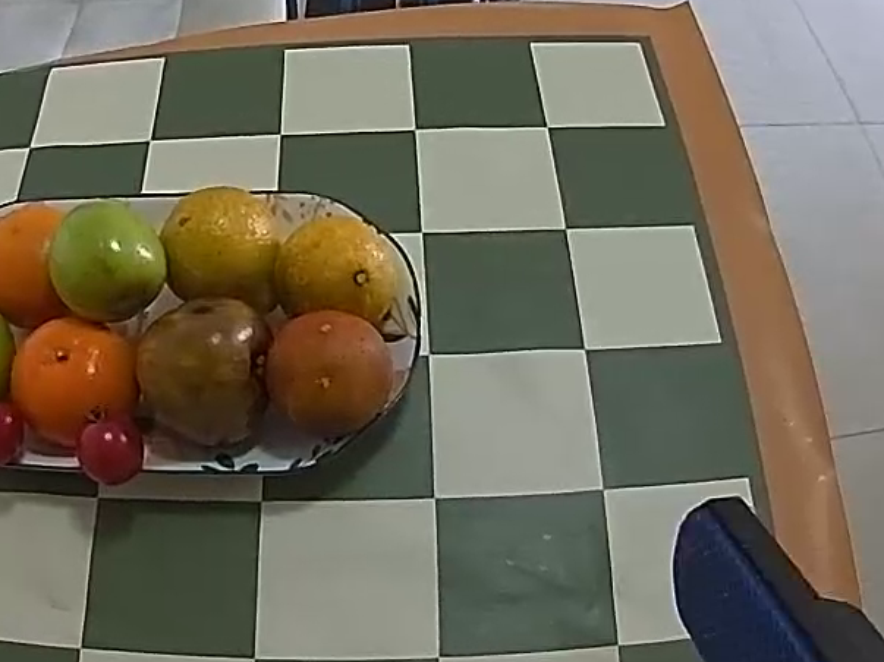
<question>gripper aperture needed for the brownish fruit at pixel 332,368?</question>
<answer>about 5.3 cm</answer>
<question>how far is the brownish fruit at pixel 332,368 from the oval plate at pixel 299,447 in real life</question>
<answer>about 5.3 cm</answer>
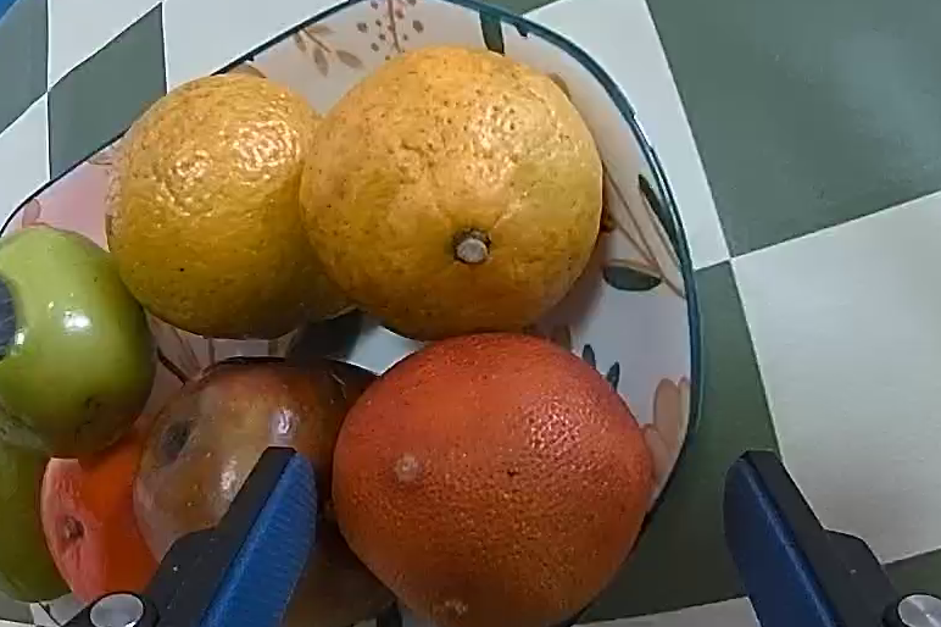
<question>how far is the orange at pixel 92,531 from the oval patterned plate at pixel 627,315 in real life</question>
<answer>about 14.3 cm</answer>
